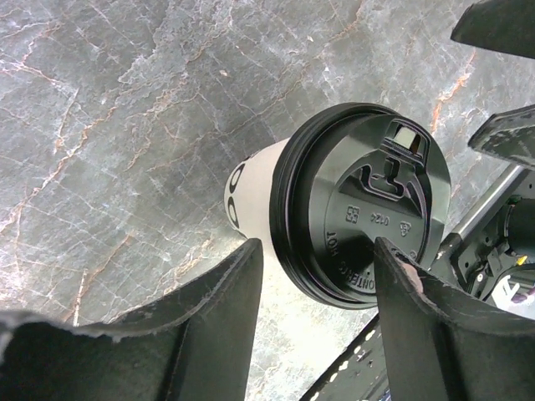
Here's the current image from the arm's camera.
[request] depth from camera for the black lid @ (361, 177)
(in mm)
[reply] 144
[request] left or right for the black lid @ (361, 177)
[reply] right
